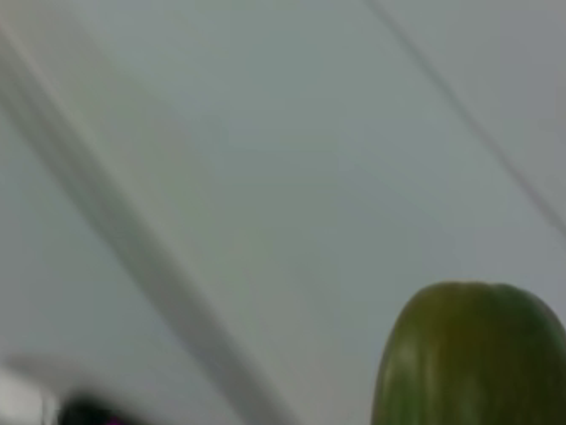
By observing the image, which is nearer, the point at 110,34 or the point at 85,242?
the point at 110,34

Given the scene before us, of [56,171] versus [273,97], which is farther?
[56,171]

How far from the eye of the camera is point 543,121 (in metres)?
0.501

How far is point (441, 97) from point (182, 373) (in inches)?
27.03

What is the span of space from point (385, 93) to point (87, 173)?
61.5 centimetres

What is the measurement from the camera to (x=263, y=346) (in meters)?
1.025

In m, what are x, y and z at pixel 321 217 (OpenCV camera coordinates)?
(0.028, 0.004, 0.742)

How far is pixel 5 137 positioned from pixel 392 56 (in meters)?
0.722

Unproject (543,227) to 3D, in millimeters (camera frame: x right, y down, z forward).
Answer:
(137, 8, 549)

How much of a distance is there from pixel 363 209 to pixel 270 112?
0.310 feet

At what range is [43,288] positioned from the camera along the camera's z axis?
1169mm

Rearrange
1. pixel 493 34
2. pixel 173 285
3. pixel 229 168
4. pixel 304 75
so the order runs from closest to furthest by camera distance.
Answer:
pixel 493 34, pixel 304 75, pixel 229 168, pixel 173 285

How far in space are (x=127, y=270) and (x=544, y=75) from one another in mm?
762

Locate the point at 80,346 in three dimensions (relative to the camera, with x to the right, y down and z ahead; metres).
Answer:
(-0.232, 0.154, 1.167)

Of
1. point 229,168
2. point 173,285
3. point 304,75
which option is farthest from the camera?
point 173,285

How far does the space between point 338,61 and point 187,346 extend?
62.7 cm

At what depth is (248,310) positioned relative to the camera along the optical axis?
0.992 metres

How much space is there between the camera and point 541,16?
46.2 cm

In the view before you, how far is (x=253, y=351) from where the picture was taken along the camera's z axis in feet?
3.494

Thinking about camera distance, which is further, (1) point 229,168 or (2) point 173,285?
(2) point 173,285

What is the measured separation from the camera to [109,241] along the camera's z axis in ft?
3.863

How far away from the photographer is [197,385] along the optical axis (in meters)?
1.159

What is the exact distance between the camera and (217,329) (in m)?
1.119
